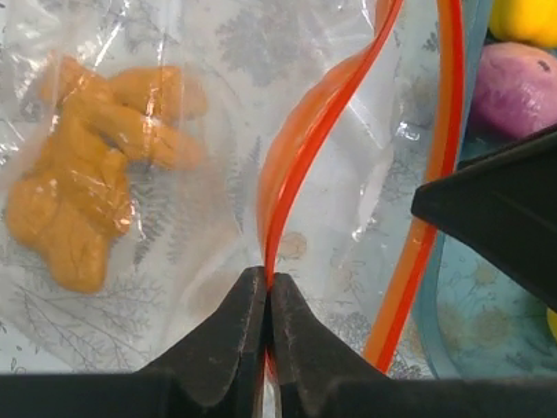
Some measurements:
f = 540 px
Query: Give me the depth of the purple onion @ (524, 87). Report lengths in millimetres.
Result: 307 millimeters
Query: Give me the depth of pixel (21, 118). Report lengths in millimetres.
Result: 305 millimeters
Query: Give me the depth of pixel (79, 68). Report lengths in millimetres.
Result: 312 millimeters
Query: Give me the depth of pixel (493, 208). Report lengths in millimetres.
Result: 188 millimeters
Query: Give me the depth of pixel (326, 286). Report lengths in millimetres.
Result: 347 millimeters
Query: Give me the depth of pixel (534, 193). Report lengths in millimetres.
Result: 175 millimeters
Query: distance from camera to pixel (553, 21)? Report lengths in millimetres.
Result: 329 millimeters
